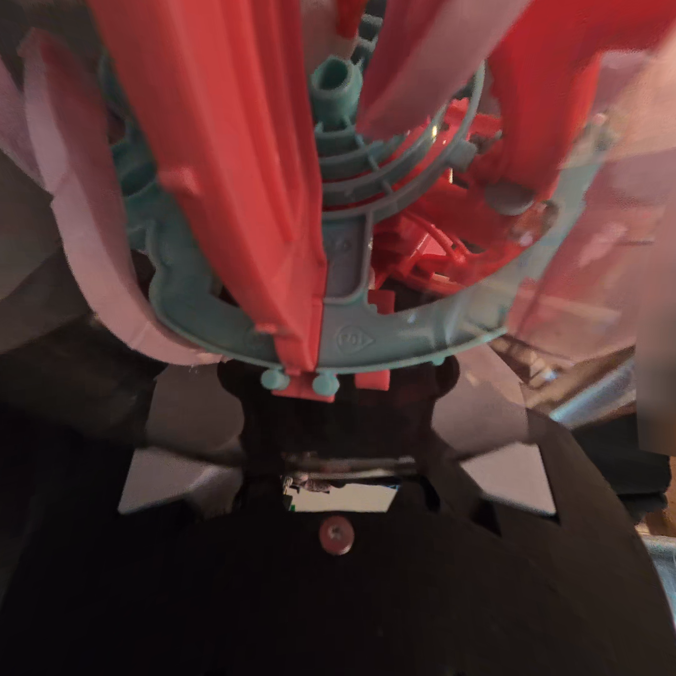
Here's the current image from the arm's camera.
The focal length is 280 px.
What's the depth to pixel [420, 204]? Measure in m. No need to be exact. 0.08 m
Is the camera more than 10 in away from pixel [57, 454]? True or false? false
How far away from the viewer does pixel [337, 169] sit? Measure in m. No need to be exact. 0.08 m
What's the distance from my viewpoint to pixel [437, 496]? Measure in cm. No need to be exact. 7 cm
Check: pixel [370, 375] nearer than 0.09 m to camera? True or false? true
